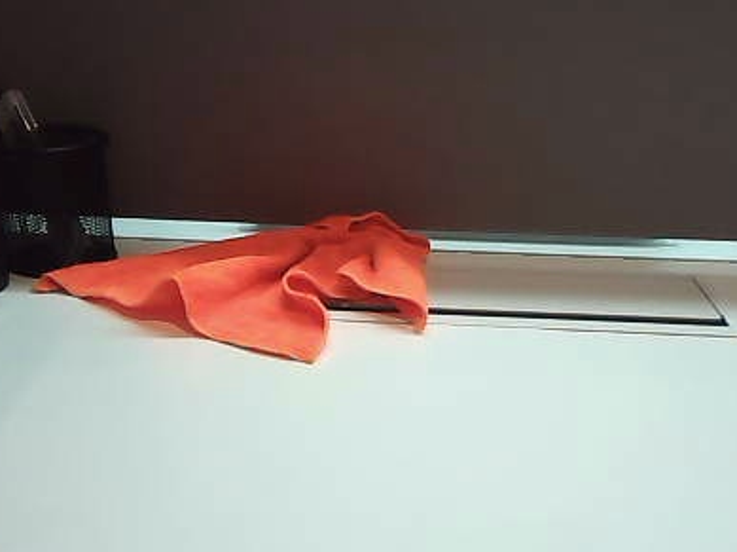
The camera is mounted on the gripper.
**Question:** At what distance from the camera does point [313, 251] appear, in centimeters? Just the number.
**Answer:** 66.3

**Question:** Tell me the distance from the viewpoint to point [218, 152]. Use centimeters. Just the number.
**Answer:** 70.2

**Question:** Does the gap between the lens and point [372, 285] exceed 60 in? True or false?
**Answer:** False.

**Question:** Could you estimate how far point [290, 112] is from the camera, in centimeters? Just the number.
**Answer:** 68.4

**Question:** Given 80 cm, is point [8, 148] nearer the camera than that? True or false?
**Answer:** True.

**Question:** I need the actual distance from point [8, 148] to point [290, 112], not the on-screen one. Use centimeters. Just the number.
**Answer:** 20.5

